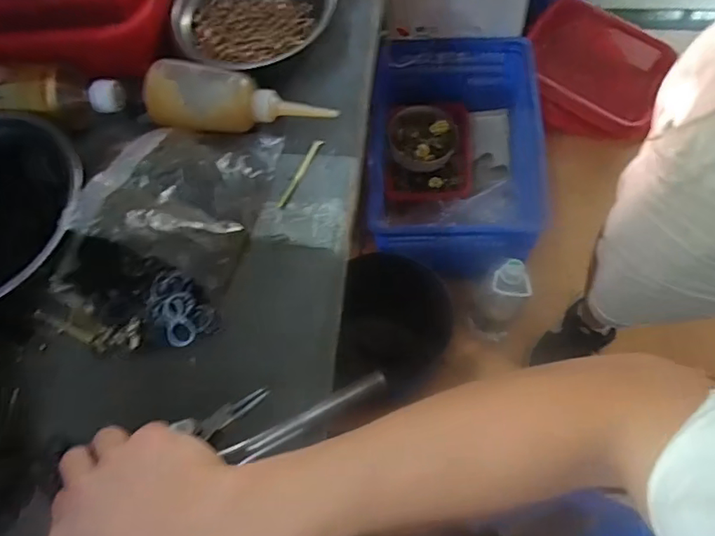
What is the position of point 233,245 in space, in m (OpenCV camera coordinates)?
(-0.109, -0.020, 0.477)

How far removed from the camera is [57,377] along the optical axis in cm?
46.7

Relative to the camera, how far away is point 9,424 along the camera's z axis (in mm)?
453

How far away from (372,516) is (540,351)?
89.2cm

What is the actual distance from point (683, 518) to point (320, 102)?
453 mm

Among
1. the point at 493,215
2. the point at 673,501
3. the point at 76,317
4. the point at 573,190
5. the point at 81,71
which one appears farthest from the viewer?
the point at 573,190

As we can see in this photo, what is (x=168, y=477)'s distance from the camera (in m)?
0.334

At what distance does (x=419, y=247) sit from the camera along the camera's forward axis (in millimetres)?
1102

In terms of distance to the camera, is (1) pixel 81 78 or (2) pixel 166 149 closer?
(2) pixel 166 149

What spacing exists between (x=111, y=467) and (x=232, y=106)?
33.1cm

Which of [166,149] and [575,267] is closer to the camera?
[166,149]

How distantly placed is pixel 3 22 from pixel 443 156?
934mm

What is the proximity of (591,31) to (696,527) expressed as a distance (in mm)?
1360

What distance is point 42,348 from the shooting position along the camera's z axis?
0.483 metres

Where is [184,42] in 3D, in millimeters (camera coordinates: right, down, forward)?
(-178, -233, 561)

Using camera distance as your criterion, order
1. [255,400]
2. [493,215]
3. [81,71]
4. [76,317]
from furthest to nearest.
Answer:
[493,215] > [81,71] > [76,317] > [255,400]

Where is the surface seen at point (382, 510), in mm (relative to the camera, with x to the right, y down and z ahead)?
(15, 143, 314)

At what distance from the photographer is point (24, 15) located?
0.543m

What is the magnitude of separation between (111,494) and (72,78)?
0.414 meters

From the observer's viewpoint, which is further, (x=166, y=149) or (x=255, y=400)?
(x=166, y=149)

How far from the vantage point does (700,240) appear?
0.491 metres

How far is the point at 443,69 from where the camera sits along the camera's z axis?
4.115 feet

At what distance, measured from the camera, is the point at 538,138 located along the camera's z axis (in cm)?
107.8
